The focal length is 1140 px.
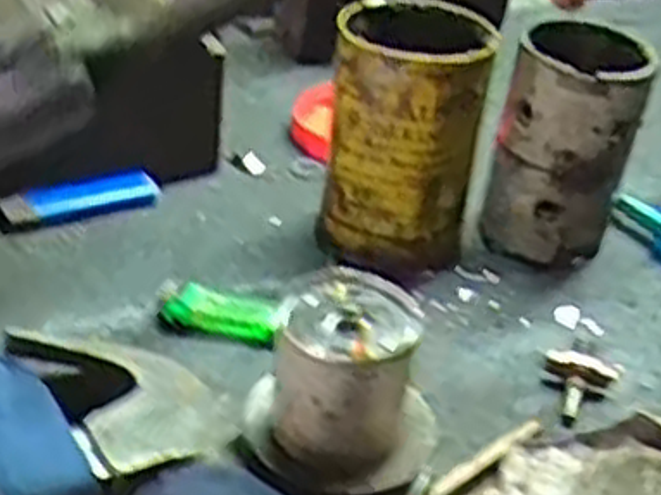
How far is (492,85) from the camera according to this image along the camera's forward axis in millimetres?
546

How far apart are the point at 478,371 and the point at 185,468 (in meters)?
0.159

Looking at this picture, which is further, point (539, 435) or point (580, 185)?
point (580, 185)

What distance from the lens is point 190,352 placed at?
50.8 cm

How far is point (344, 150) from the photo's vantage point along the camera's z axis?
1.785 ft

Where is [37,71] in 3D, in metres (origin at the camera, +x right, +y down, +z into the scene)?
(-0.056, -0.033, 0.216)

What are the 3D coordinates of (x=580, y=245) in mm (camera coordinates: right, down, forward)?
(131, -1, 597)

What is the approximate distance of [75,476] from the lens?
0.404 metres

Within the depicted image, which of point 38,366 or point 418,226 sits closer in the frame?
point 38,366

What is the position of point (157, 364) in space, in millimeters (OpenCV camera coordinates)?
(-68, 46, 447)

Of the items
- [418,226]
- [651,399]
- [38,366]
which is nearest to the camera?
[38,366]

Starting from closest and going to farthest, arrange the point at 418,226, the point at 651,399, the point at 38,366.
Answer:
the point at 38,366, the point at 651,399, the point at 418,226

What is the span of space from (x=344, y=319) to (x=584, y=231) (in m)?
0.223

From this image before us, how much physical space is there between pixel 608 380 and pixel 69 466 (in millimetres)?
238

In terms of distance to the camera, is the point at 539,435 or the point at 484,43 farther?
the point at 484,43

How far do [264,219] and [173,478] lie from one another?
220 millimetres

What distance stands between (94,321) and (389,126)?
6.34 inches

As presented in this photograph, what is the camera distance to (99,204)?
1.925 feet

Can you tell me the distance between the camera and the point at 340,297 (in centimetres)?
42.3

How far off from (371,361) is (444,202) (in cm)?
19.1

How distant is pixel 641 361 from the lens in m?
0.524

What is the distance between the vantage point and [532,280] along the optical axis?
573 mm

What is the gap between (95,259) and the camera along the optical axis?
55.3cm
